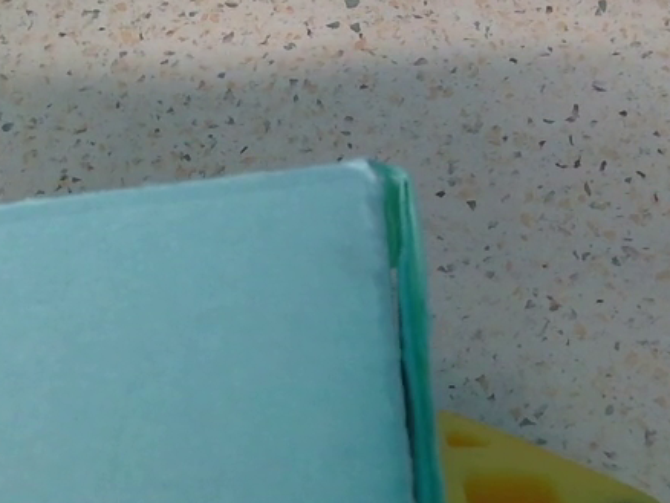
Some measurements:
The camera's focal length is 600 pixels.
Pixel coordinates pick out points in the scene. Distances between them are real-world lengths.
How far is the point at x=586, y=182 from the point at x=595, y=144? No need to be exact. Use a full sentence.
Measured point to point, the point at x=586, y=182 and the point at x=595, y=144 are 0.01 m apart.
Estimate the distance from the camera to the point at x=263, y=144. No need to be exact. Use a full sentence.
From the viewpoint of this photo, the point at x=263, y=144 is 0.17 m away.
Which is nearest the camera out of the upright panel located at x=161, y=382 and the point at x=461, y=350? Use a full sentence.
Between the point at x=461, y=350 and the upright panel located at x=161, y=382, the nearer to the camera turns out to be the upright panel located at x=161, y=382.
Calculate the distance from the point at x=461, y=350 to the upright panel located at x=161, y=382. No need to be exact. Use a full sentence.
Going straight from the point at x=461, y=350 to the upright panel located at x=161, y=382 covers 0.10 m.
Can you estimate how far the point at x=263, y=144 is from the point at x=233, y=219? No need to be exact. Use a full sentence.
The Euclidean distance from the point at x=233, y=219 to the point at x=263, y=144 measures 0.11 m.
The point at x=586, y=182 closer than the point at x=16, y=37? True or false?
True.
